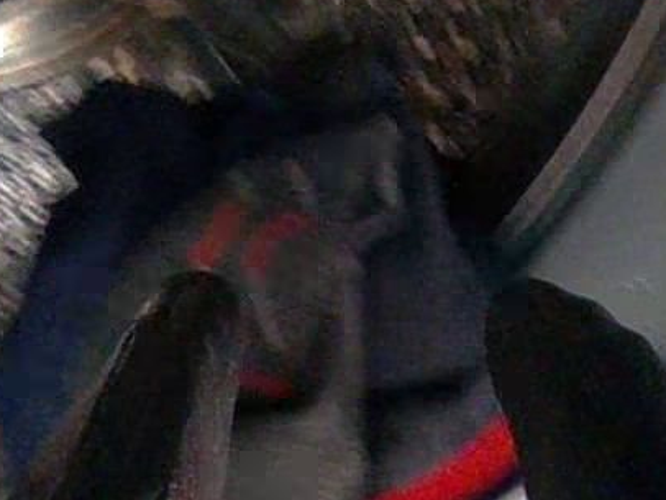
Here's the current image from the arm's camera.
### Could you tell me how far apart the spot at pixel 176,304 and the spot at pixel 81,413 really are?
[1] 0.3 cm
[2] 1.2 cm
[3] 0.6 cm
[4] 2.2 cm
[4] 2.2 cm

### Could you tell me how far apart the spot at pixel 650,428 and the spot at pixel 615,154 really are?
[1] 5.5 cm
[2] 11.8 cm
[2] 11.8 cm

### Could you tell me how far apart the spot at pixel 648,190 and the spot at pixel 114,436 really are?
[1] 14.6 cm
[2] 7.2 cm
[1] 14.6 cm

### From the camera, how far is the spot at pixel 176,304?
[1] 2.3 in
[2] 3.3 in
[2] 3.3 in

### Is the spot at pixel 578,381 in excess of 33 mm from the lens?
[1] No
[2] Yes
[2] Yes

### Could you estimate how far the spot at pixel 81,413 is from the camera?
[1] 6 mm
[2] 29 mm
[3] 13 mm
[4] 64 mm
[4] 64 mm

